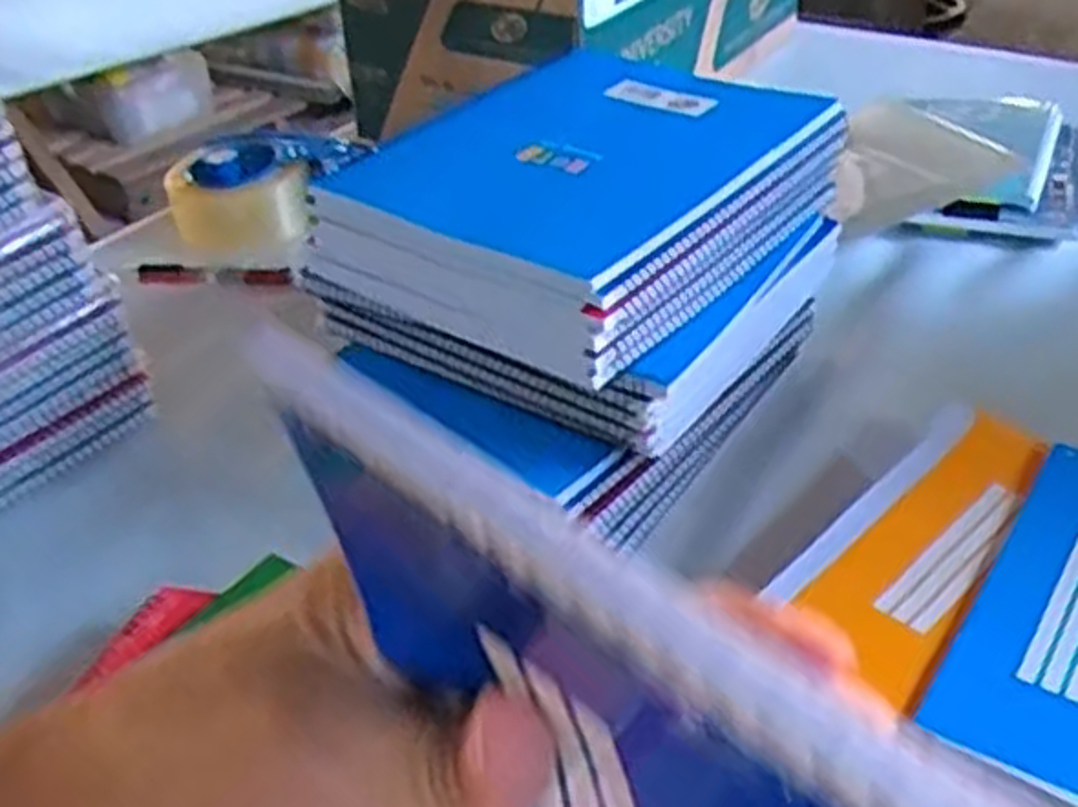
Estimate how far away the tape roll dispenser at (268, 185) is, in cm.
103.1
